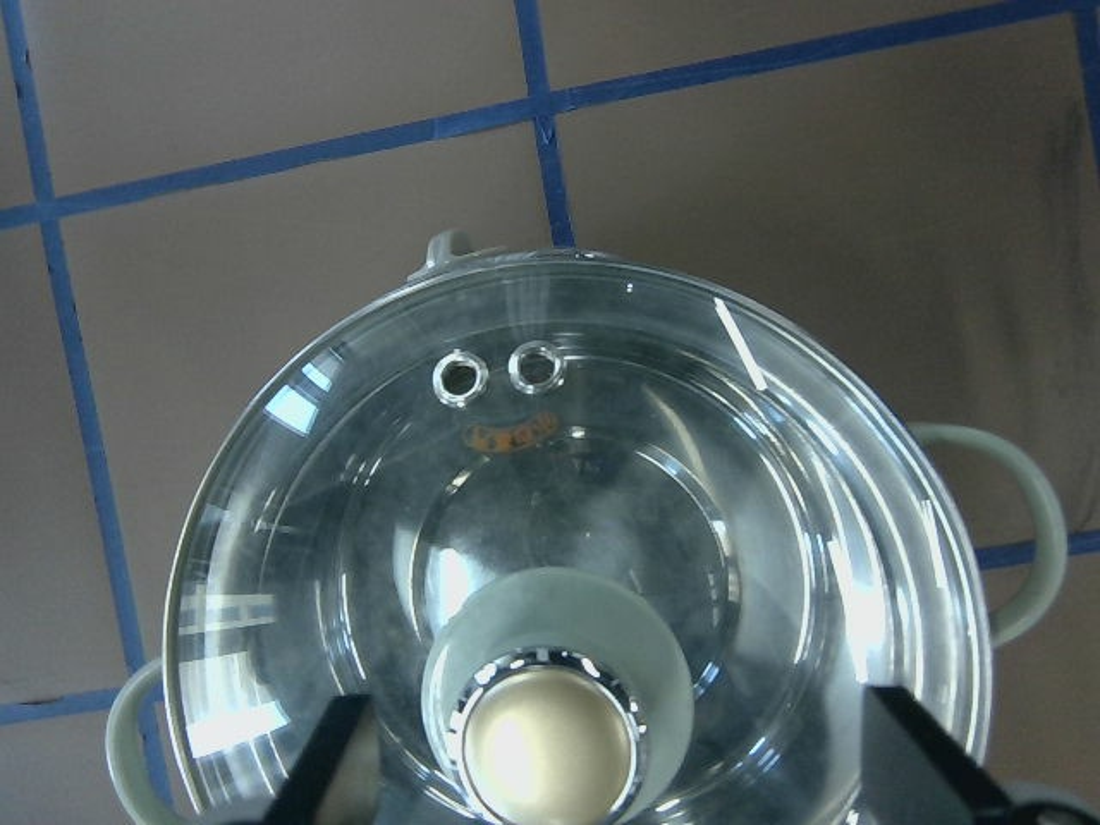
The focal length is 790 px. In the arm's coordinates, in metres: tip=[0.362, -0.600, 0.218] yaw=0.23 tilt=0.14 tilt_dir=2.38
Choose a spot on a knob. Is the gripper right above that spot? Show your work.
Knob: at (550, 741)
Where the gripper would land: (614, 683)
Error right in the picture ≈ -0.014 m
Error up in the picture ≈ -0.011 m
Picture right, in the arm's axes = (cos(yaw), sin(yaw)) = (cos(0.23), sin(0.23)) = (0.974, 0.228)
Picture up, in the arm's axes = (-sin(yaw), cos(yaw)) = (-0.228, 0.974)
Move = error right × picture right + error up × picture up = -0.014 × (0.974, 0.228) + (-0.011) × (-0.228, 0.974) = (-0.011, -0.014) m
New position = tip + move = (0.362, -0.600) + (-0.011, -0.014) = (0.351, -0.614) m
Length of the move = √((-0.011)² + (-0.014)²) = 0.018 m
Lined up (within 0.02 m)? 0.018 < 0.02, so yes
